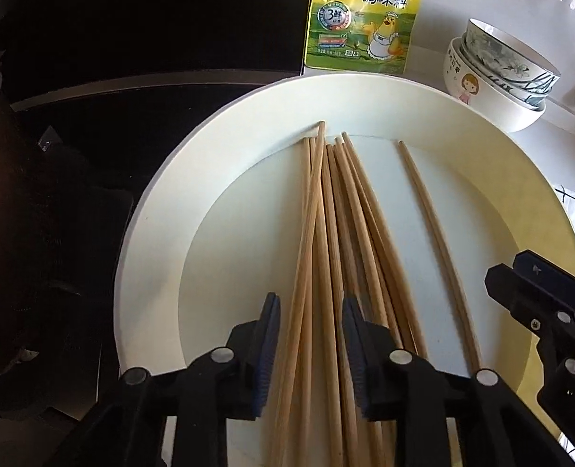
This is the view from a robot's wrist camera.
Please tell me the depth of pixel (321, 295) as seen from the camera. 165 mm
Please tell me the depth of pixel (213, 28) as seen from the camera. 229 mm
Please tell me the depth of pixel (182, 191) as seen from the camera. 154 mm
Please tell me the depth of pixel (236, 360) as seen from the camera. 78 mm
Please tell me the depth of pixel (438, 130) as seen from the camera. 198 mm
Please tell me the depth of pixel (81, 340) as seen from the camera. 129 mm
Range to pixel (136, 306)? 118 mm
